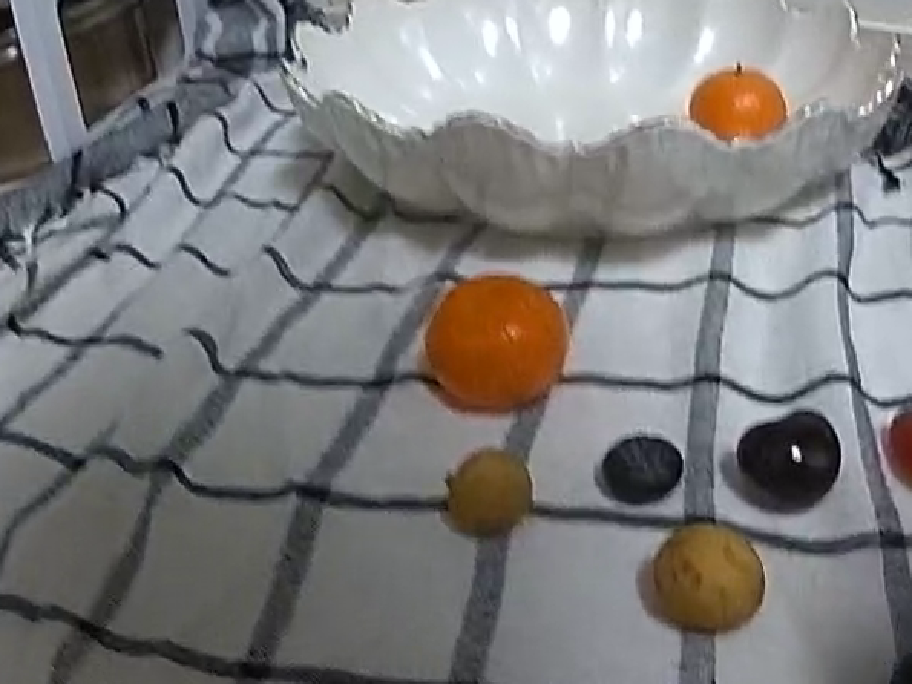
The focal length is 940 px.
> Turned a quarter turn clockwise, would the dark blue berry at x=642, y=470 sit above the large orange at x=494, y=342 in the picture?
no
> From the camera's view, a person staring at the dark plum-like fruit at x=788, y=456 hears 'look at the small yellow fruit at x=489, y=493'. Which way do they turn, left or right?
left
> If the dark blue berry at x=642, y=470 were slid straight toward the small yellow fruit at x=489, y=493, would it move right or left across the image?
left
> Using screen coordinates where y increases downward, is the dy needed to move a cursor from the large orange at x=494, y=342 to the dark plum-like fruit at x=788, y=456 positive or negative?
positive
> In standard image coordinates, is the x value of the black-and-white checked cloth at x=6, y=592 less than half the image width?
yes
